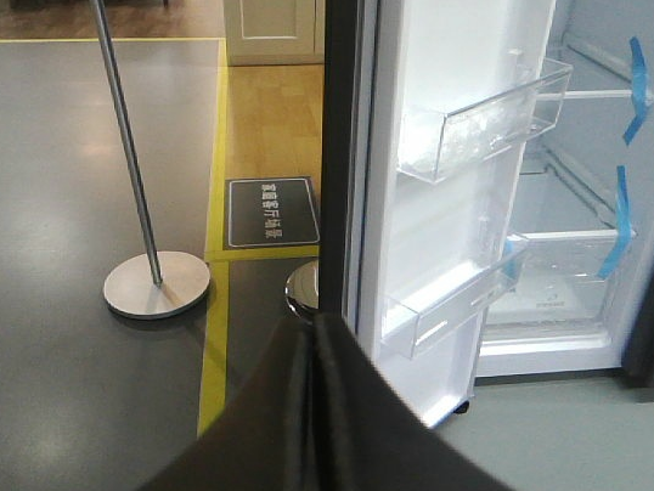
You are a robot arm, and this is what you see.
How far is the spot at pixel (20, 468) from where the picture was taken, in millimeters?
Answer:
1143mm
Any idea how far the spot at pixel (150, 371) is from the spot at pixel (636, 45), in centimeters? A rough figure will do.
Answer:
120cm
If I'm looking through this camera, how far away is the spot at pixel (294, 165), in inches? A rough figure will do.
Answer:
88in
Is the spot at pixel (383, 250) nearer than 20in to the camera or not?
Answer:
No
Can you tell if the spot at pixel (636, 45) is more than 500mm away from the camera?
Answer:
Yes
